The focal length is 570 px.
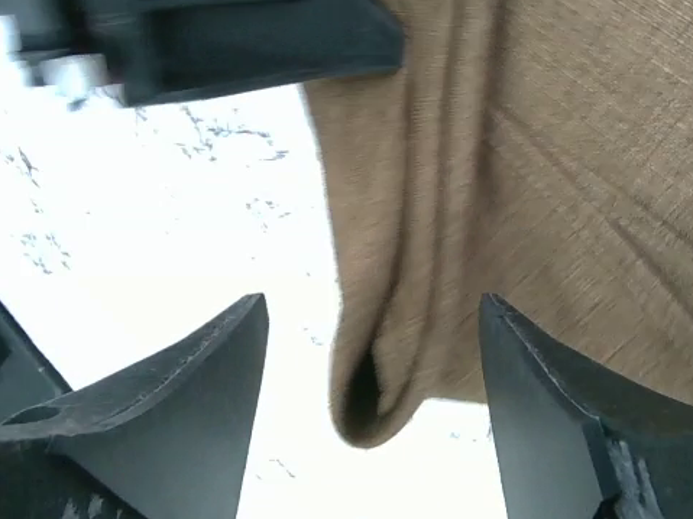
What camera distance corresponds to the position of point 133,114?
26.4 cm

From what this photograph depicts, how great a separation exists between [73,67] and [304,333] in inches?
6.05

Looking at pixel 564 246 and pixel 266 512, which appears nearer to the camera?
pixel 564 246

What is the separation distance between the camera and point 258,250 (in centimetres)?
25.3

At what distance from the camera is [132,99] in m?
0.147

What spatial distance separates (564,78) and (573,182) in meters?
0.033

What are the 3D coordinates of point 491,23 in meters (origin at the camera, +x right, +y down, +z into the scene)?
(0.046, -0.075, 0.173)

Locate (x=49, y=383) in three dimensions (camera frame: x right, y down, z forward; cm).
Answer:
(-18.2, 7.6, 36.7)

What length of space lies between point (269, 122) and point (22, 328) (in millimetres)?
240

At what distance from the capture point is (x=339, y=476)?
27.2cm

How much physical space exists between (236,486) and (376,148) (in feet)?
0.378

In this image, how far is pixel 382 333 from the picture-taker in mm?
203

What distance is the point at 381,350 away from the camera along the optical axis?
20.2 centimetres

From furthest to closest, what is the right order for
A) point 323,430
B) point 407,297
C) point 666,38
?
point 323,430 > point 407,297 > point 666,38

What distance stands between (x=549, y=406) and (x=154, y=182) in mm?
232

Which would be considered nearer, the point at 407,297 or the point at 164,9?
the point at 164,9

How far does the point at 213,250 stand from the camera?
0.266 meters

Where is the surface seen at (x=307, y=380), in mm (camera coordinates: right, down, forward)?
(-17, 55, 263)

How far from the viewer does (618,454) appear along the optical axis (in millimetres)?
55

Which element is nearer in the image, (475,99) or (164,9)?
(164,9)

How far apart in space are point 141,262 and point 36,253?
0.082m

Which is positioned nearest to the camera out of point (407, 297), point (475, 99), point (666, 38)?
point (666, 38)

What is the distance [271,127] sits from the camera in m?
0.229
